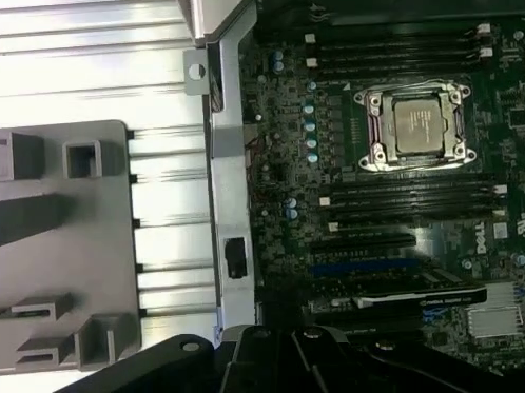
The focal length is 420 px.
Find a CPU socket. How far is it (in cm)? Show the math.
Pixel: (414, 119)
Opposite edges: (368, 129), (462, 122)
Span in pixels = √((462 − 368)² + (129 − 122)²) = 94 px
True span ≈ 8.2 cm
Depth = focal length × true span / span in pixels = 420 × 8.2 / 94 = 36.6 cm
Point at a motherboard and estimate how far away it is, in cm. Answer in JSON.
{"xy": [412, 151], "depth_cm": 35.1}
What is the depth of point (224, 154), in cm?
20.6
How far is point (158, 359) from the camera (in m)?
0.097
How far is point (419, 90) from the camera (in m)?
0.357
